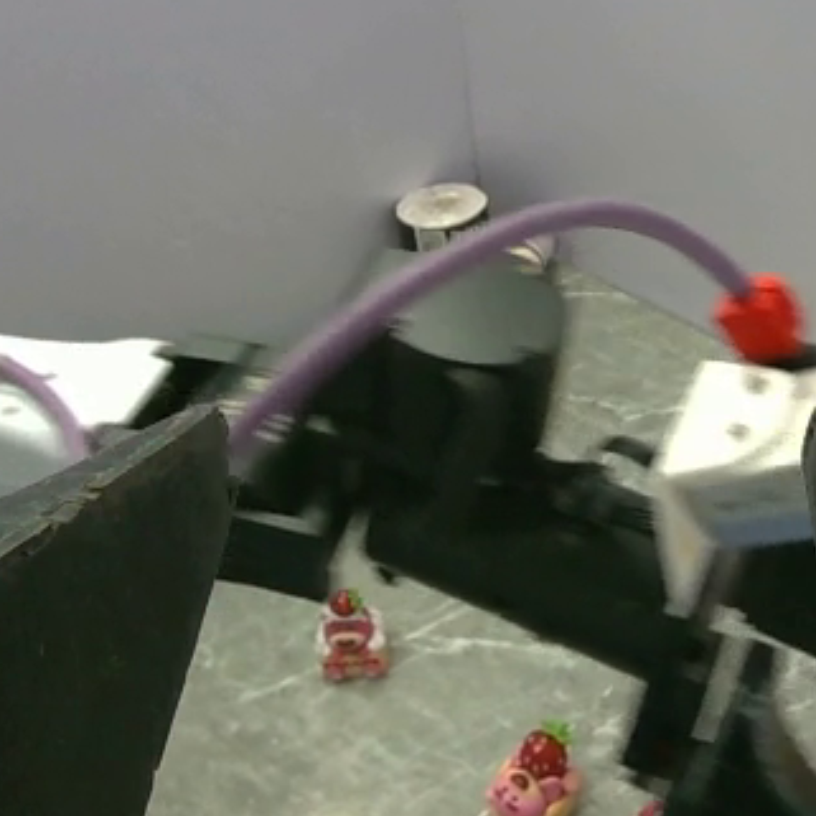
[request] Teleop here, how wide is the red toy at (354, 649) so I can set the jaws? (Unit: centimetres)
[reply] about 4.8 centimetres
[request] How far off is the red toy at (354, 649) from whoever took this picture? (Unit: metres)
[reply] about 0.739 metres
